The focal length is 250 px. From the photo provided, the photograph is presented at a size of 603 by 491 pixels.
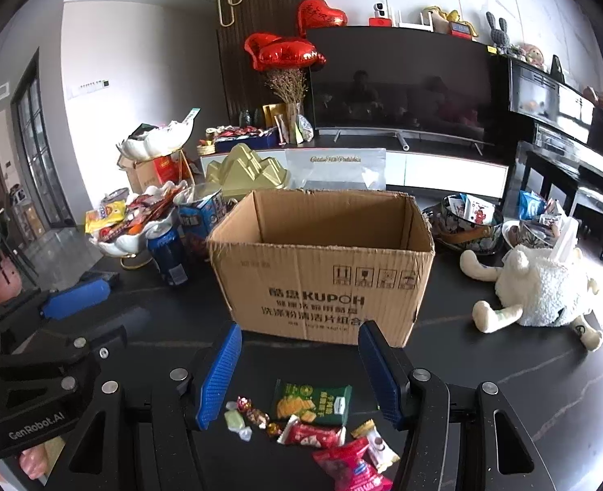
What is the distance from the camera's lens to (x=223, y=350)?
90 mm

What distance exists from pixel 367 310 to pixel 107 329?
23.1cm

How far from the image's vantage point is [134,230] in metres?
0.408

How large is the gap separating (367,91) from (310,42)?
46.1 cm

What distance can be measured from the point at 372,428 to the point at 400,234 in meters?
0.262

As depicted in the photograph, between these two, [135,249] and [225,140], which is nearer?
[135,249]

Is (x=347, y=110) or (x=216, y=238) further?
(x=347, y=110)

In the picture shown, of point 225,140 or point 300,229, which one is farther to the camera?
point 225,140

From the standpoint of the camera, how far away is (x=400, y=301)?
23.3cm

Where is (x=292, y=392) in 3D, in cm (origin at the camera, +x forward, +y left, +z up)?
(24.7, 0.9, -16.5)

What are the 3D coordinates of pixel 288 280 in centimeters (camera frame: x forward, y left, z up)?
(24.9, 1.3, -3.5)

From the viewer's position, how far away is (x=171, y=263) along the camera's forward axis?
0.395 meters

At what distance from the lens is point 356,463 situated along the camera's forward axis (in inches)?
6.22

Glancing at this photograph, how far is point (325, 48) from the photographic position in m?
1.181

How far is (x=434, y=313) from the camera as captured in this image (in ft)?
1.067

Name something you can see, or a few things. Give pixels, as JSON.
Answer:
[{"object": "dark bench", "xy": [499, 385]}]

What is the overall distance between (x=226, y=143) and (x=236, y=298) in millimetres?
1405

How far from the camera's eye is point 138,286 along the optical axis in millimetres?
437
